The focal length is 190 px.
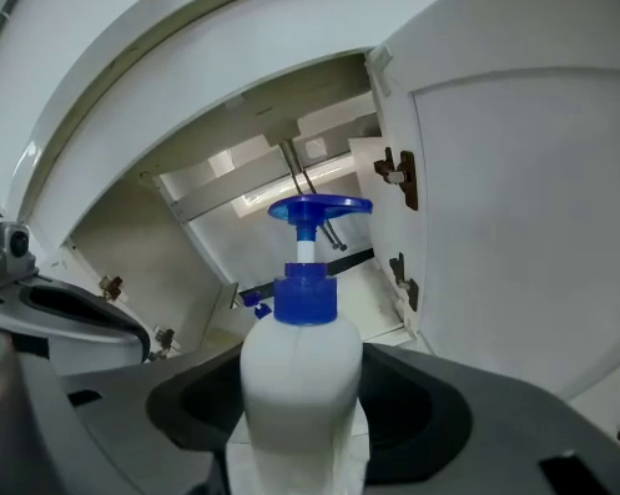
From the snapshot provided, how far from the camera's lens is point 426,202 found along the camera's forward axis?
169mm

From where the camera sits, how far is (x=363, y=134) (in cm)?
34.2

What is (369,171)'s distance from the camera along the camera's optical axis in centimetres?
32.6

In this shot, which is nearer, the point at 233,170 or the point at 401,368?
the point at 401,368

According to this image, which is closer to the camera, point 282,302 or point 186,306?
point 282,302

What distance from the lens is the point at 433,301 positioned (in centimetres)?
21.6

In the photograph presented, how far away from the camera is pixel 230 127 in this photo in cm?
24.6

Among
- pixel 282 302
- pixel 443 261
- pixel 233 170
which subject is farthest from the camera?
pixel 233 170

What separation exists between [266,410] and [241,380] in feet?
0.056

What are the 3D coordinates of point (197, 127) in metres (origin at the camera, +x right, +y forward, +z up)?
(-0.134, 0.184, 0.144)

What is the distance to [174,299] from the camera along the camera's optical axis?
0.475 meters

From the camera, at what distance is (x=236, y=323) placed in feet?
1.800

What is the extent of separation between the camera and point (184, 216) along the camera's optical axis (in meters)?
0.626

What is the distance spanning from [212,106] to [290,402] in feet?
0.764

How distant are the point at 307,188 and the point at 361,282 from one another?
0.359m

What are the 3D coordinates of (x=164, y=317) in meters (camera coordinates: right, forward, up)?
(-0.392, 0.416, -0.188)

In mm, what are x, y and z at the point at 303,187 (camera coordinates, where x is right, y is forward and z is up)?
(-21, 632, 206)

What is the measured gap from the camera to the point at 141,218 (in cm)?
43.4

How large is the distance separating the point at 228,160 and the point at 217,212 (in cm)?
20.9

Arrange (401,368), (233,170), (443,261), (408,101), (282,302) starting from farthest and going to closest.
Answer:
(233,170)
(443,261)
(408,101)
(282,302)
(401,368)

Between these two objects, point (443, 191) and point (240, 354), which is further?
point (443, 191)

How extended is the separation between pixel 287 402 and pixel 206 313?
25.94 inches

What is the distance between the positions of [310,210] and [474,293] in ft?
0.533
